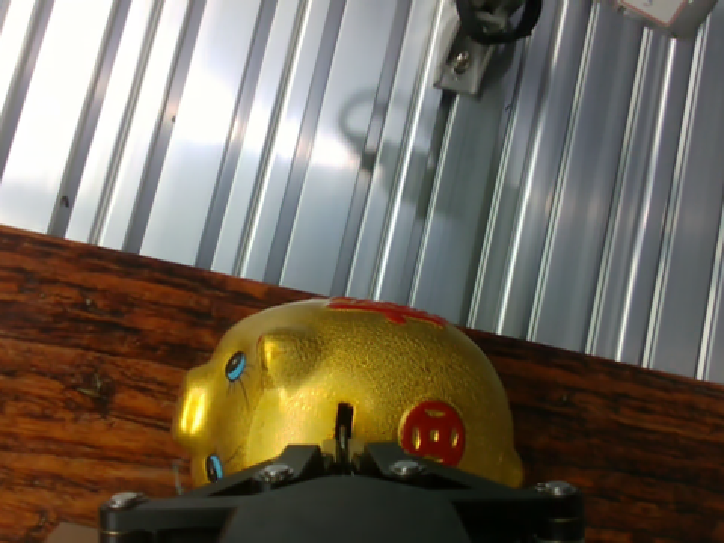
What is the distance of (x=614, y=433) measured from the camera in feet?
1.388

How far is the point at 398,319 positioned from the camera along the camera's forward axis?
30.8cm

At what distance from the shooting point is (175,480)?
37.3 cm

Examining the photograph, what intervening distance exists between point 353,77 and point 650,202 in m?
0.208

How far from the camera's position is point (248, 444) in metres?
0.283

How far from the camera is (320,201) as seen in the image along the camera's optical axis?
40.3cm

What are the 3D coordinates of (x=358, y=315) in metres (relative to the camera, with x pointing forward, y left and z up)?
(0.304, 0.002, -0.020)

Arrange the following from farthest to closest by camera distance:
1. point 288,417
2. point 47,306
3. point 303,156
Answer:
point 303,156
point 47,306
point 288,417

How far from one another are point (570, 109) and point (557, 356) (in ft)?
0.518

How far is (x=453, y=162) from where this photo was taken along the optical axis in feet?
1.381

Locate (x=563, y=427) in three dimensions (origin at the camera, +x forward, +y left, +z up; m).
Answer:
(0.417, -0.122, -0.095)

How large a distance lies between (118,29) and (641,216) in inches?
13.38

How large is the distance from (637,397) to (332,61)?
28.0 centimetres

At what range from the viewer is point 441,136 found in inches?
16.56

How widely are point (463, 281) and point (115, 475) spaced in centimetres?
22.6

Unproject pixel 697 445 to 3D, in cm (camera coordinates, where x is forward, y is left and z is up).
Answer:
(43.3, -21.0, -10.9)

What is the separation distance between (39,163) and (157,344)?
0.389ft

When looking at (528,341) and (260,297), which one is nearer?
(260,297)

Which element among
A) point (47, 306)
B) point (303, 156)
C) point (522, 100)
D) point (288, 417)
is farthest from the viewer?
point (522, 100)

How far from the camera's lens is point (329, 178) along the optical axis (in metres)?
0.405

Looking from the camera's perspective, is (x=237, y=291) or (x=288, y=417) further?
(x=237, y=291)

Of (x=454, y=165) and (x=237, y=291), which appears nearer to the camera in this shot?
(x=237, y=291)

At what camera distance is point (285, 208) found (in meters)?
0.399
